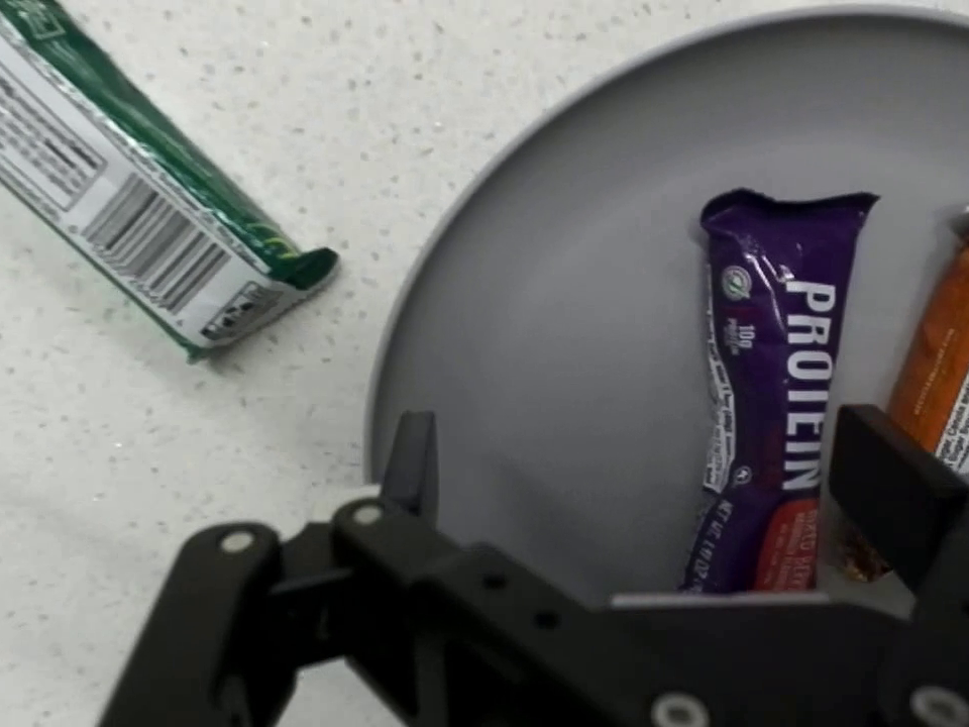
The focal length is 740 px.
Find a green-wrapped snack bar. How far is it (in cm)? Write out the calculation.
Pixel: (25, 92)
Edge pixels: (48, 221), (151, 105)
Size in pixels = sqrt((151 - 48)^2 + (221 - 105)^2) = 155 px
Real size ≈ 4.1 cm
Distance = focal length * real size / size in pixels = 740 * 4.1 / 155 = 19.6 cm
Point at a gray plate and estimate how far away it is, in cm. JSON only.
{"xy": [913, 104], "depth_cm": 20.1}
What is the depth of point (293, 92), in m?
0.208
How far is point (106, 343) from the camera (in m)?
0.232
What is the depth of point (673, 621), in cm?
9.0
